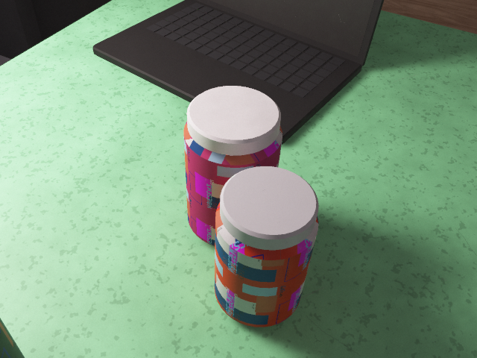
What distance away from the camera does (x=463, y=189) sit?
1.621ft

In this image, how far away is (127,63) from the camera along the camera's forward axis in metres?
0.615

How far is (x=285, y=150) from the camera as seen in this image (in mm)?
525

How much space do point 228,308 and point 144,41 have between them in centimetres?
42.7

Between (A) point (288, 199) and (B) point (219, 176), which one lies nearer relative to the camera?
(A) point (288, 199)

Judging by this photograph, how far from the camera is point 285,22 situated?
67.5 centimetres

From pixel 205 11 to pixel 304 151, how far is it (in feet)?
1.069

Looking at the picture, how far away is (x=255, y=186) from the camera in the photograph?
0.324 m

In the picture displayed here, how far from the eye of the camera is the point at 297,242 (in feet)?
1.001

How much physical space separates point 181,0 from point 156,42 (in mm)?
161

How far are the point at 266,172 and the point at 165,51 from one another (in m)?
0.367

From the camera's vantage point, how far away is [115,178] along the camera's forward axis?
19.00 inches

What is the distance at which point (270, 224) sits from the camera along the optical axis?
0.301 metres

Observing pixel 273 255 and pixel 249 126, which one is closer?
pixel 273 255

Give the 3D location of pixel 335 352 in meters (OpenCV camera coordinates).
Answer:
(0.074, 0.132, 0.362)

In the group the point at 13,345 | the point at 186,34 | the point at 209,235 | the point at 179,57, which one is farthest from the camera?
the point at 186,34

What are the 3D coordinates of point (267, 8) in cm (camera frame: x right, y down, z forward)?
(4.1, -24.5, 68.3)
